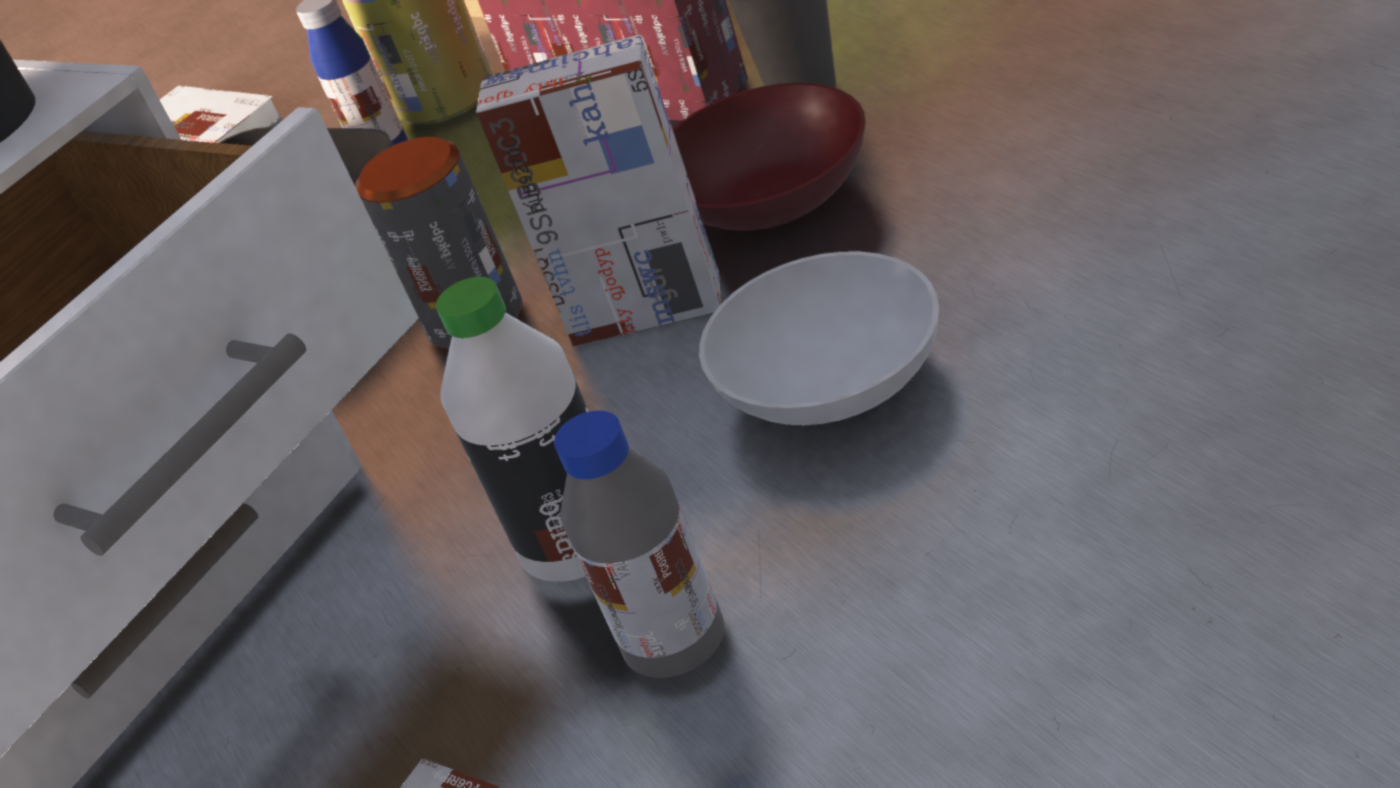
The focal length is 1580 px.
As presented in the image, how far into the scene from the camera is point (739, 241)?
1011mm

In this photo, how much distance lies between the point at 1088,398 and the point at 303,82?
843 mm

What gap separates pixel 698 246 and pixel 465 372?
22.6 cm

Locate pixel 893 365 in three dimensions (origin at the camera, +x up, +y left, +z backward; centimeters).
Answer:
(1.6, -10.6, -86.9)

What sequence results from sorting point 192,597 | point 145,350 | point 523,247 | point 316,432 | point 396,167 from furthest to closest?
point 523,247 > point 396,167 > point 316,432 > point 192,597 > point 145,350

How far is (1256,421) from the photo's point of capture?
76.9cm

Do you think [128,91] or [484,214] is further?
[484,214]

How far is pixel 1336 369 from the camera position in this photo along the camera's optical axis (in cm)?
78.1

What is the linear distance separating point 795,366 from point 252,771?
14.11 inches

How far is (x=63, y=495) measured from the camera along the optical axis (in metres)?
0.624

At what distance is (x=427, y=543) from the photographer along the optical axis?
2.849ft

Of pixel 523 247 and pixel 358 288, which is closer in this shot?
pixel 358 288

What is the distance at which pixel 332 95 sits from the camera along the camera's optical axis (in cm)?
119.4

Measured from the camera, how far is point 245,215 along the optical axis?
68.0cm

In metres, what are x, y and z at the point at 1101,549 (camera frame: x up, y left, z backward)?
(-0.072, -0.186, -0.734)

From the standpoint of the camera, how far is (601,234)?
3.022ft

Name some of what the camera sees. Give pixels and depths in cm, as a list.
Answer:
- box [601,190]: 90.2 cm
- can [433,226]: 94.1 cm

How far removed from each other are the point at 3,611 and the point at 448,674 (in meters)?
0.235
